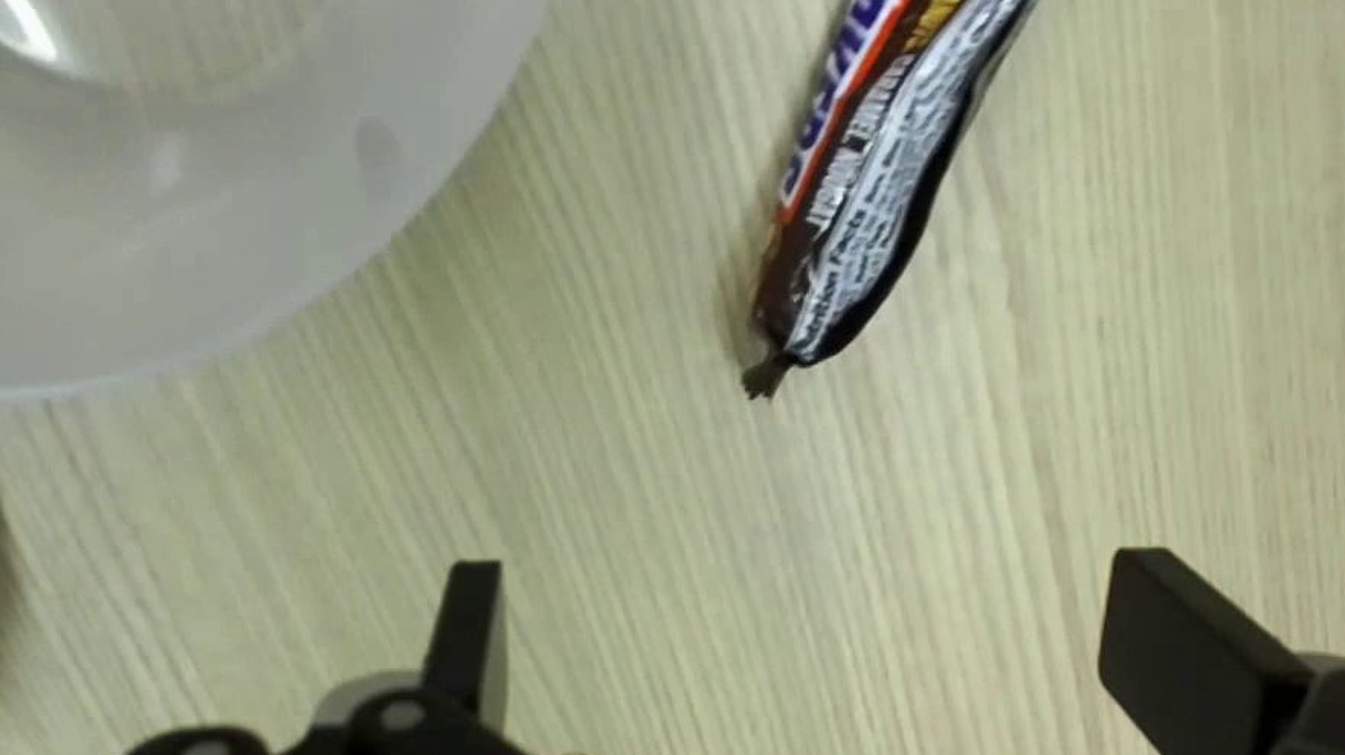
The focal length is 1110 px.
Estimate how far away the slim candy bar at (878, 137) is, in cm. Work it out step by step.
Actual span ≈ 3.2 cm
Endpoints: (811, 104), (946, 170)
Span in the image = sqrt((946 - 811)^2 + (170 - 104)^2) = 150 px
Depth = focal length * actual span / span in the image = 1110 * 3.2 / 150 = 23.7 cm
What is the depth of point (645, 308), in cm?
26.6
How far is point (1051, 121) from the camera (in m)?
0.255
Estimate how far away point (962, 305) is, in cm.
26.8
